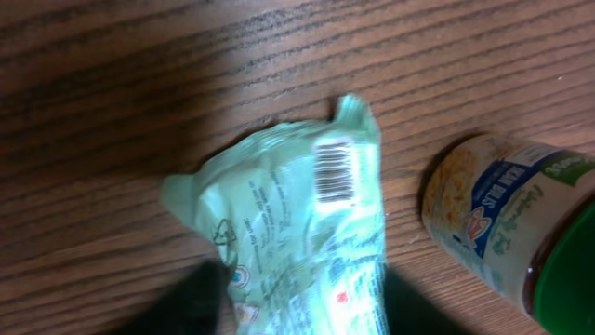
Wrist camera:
Rotate the picture 90 degrees clockwise. Does the green-lidded jar at (509, 200) end up above or below the teal packet at (282, 199)? below
To shift a digital zoom from framing the teal packet at (282, 199) to framing the green-lidded jar at (509, 200), which horizontal direction must the view pan in the image, right or left? right
